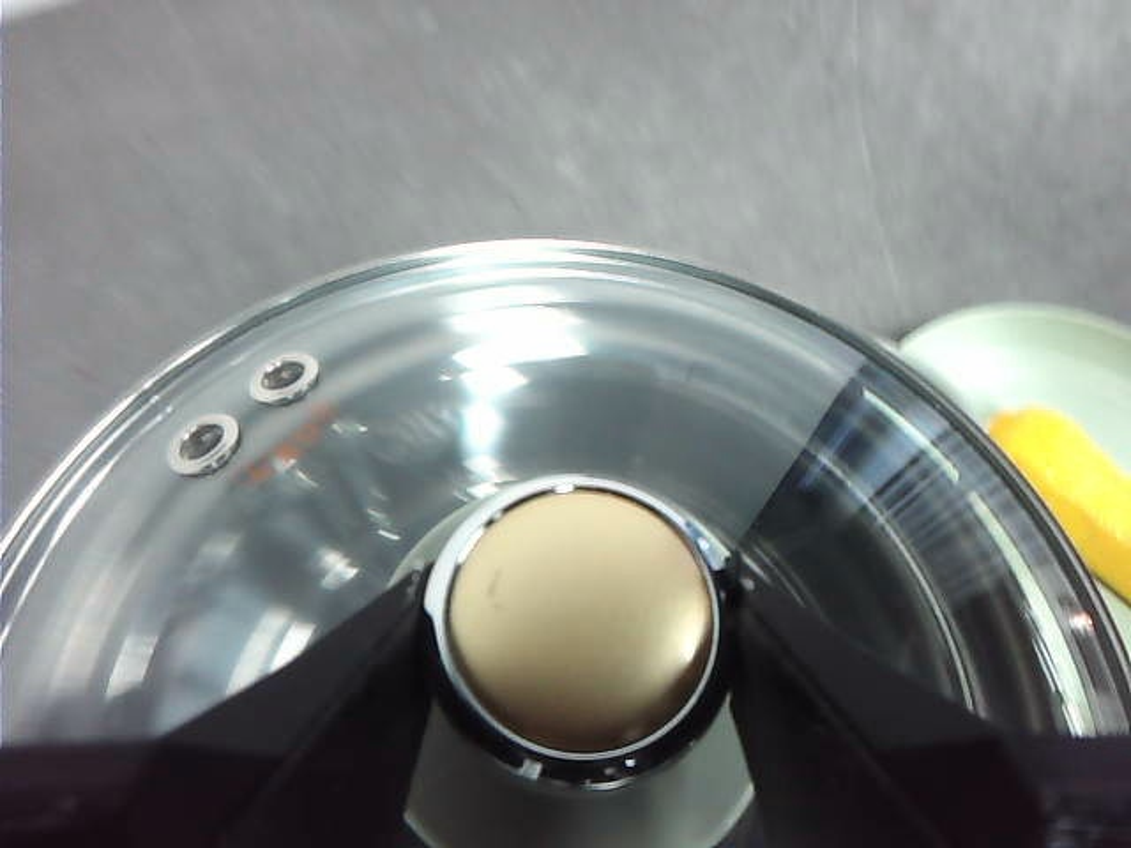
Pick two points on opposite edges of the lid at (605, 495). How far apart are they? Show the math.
Actual size ≈ 21.2 cm
Edges: (36, 495), (1031, 495)
Size in pixels = 1031 - 36 = 995 px
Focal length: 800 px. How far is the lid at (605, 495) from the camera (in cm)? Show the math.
Distance from the camera = focal length * actual size / size in pixels = 800 * 21.2 / 995 = 17.0 cm
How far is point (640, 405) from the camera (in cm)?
20.4
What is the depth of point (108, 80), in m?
0.485
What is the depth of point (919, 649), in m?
0.170
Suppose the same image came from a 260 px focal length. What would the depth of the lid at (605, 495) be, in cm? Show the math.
Distance from the camera = focal length * actual size / size in pixels = 260 * 21.2 / 995 = 5.5 cm
